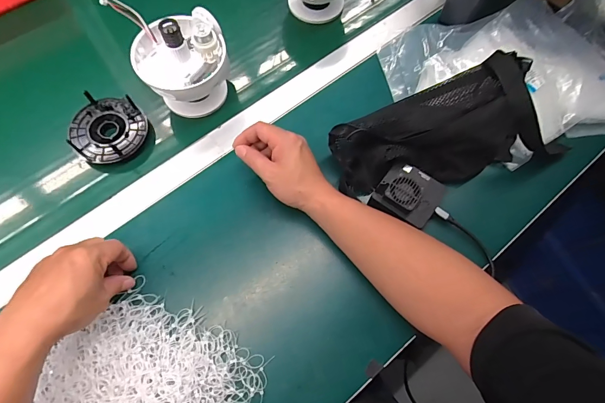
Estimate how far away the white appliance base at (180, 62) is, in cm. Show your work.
Edge pixels: (196, 7), (196, 118)
True size ~ 15.2 cm
Size in the image = 118 - 7 = 111 px
Focal length ~ 340 px
Depth = focal length * true size / size in the image = 340 * 15.2 / 111 = 46.6 cm
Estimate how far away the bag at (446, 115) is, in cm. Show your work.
Edge pixels: (334, 159), (532, 99)
True size ~ 27.2 cm
Size in the image = sqrt((532 - 334)**2 + (159 - 99)**2) = 207 px
Depth = focal length * true size / size in the image = 340 * 27.2 / 207 = 44.7 cm
